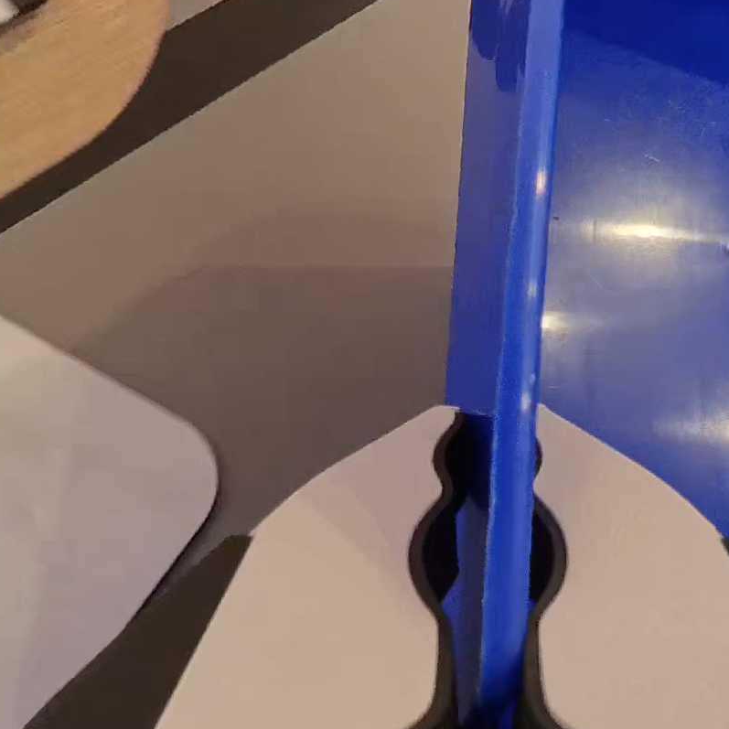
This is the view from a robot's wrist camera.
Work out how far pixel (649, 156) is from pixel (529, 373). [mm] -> About 163 mm, straight-line.
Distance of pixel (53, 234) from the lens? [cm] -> Somewhere near 35.0 cm.
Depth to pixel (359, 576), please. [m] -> It's roughly 0.086 m from the lens.
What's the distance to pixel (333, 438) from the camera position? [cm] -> It's 30.1 cm away.
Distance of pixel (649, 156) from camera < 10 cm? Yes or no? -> No
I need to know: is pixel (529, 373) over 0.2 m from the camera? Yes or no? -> No
